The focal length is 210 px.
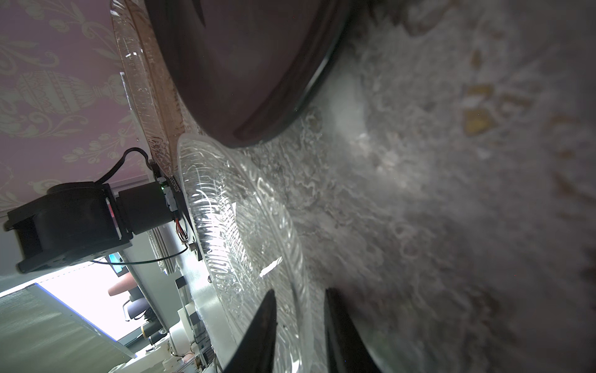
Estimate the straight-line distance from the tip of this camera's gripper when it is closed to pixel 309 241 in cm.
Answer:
2.6

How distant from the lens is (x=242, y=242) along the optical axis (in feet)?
0.494

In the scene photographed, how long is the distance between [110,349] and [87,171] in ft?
4.082

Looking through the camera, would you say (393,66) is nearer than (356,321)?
Yes

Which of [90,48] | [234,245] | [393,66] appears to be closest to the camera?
[393,66]

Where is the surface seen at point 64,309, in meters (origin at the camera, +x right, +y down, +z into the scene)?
(-0.939, 0.473, 0.840)

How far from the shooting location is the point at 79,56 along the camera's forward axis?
0.394 metres

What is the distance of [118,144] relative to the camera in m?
0.530

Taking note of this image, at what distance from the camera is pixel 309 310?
116 mm

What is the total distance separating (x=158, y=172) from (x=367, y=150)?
0.383m

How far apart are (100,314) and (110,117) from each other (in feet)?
3.887

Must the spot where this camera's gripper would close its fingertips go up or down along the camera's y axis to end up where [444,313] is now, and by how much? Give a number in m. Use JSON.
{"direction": "up", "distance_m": 0.017}

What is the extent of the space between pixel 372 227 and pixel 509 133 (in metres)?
0.039

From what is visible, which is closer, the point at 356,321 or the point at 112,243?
the point at 356,321

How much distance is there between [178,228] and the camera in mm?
329

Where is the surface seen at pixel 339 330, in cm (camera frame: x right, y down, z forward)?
(1.4, 4.7, 7.2)

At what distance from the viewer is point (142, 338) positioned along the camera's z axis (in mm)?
1541

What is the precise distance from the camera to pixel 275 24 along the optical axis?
63mm

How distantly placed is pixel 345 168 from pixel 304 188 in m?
0.024

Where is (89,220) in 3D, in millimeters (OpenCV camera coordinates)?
(-253, 43, 253)

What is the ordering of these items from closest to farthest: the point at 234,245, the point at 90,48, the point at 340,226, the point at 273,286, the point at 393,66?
the point at 393,66 → the point at 340,226 → the point at 273,286 → the point at 234,245 → the point at 90,48

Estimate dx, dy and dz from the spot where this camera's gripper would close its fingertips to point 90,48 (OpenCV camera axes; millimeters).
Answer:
(-396, -288, 302)

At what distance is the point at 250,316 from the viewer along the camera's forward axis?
165 millimetres

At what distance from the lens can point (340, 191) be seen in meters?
0.074

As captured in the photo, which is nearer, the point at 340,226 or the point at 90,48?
the point at 340,226

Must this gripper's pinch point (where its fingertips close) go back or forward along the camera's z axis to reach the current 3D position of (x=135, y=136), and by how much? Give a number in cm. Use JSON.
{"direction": "forward", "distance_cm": 44.9}

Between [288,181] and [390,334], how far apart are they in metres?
0.067
